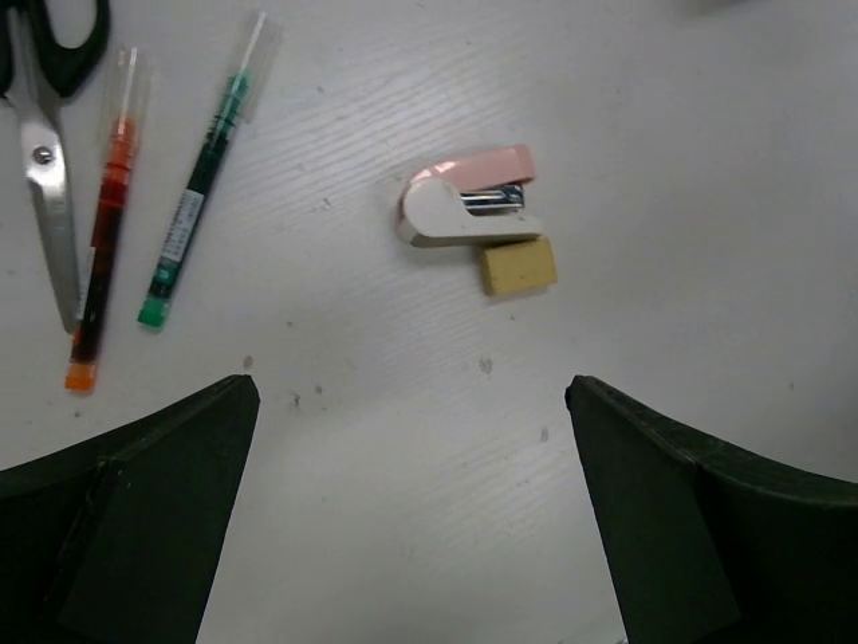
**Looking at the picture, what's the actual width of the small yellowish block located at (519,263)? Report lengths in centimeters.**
About 2.3 cm across.

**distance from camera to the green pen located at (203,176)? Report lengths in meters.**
The depth is 0.217 m.

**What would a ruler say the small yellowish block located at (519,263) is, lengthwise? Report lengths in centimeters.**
About 3.5 cm, I think.

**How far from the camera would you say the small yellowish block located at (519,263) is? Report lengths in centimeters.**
24.2 cm, roughly.

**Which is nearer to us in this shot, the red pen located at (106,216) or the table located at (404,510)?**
That would be the red pen.

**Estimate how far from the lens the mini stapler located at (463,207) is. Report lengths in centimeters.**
Around 22.2 cm.

